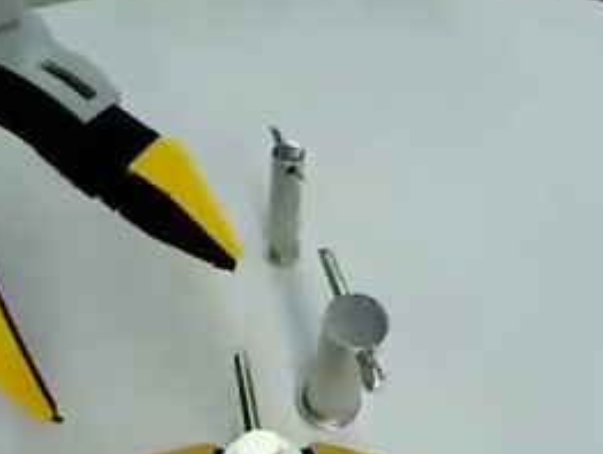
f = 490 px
Input: Would the spot at pixel (399,323) be farther from the viewpoint than the spot at pixel (397,173)?
Output: No.
Input: What distance is there between the spot at pixel (399,323) and the spot at pixel (601,448)?
Output: Approximately 11.7 centimetres.
Input: What distance is there between the spot at pixel (397,280) and the spot at pixel (397,173)?
Output: Approximately 7.9 centimetres.
Input: Estimate how far the spot at pixel (477,137) lies from the spot at pixel (77,231) in the physical scene.
Output: Approximately 26.2 centimetres.
Input: How much distance separates the camera from the spot at pixel (60,167)?
Output: Approximately 15.0 centimetres.
Input: The spot at pixel (601,448) — depth?
Output: Approximately 17.5 centimetres.
Input: Give the depth of the spot at pixel (397,280) relative to the camera.
Output: Approximately 23.2 centimetres.
